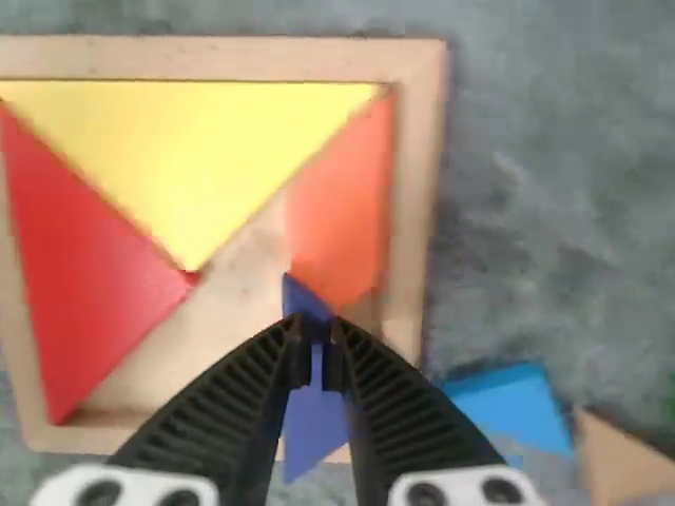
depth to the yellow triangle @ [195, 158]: 122 mm.
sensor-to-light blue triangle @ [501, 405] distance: 133 mm.
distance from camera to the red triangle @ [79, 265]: 132 mm.
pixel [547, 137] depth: 121 mm.
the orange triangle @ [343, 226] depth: 124 mm.
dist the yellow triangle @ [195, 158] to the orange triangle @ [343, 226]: 42 mm.
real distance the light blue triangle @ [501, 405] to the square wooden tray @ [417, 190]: 65 mm.
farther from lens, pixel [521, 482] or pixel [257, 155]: Pixel [257, 155].
